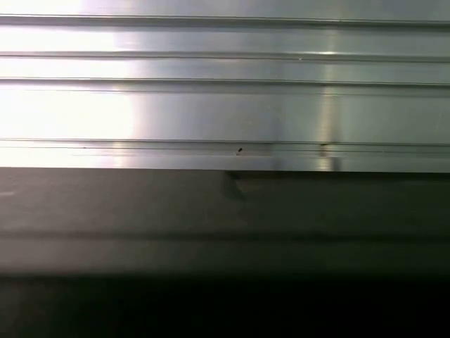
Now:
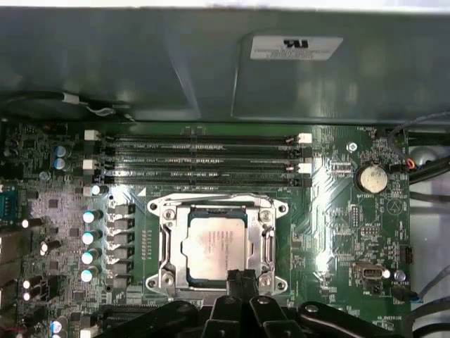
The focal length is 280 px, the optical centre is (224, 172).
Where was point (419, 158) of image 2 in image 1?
out of view
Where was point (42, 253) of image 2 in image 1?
out of view
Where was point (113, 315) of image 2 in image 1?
out of view
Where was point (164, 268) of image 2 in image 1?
out of view
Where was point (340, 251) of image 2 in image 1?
out of view
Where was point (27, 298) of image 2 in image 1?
out of view
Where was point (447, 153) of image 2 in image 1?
out of view
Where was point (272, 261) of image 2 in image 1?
out of view
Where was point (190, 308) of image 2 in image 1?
on the gripper
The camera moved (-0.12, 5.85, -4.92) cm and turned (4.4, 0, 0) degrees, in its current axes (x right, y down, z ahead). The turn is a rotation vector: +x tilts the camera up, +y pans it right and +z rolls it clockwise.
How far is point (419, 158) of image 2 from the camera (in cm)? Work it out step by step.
Same point in image 1: out of view, so can't triangulate
Estimated depth ≈ 22.4 cm
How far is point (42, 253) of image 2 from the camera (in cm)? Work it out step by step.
Same point in image 1: out of view, so can't triangulate
Estimated depth ≈ 19.5 cm
